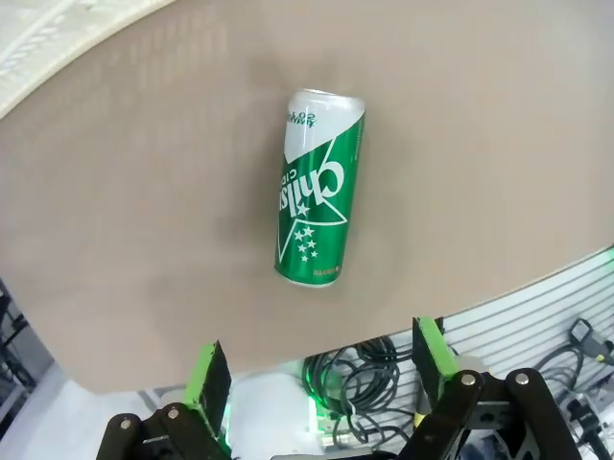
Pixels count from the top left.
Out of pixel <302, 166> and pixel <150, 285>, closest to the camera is pixel <302, 166>.
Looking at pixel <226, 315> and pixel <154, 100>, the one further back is pixel <226, 315>.
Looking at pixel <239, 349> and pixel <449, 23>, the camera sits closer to pixel <449, 23>.
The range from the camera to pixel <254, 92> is 245 mm.
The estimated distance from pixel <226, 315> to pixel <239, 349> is 43 mm.
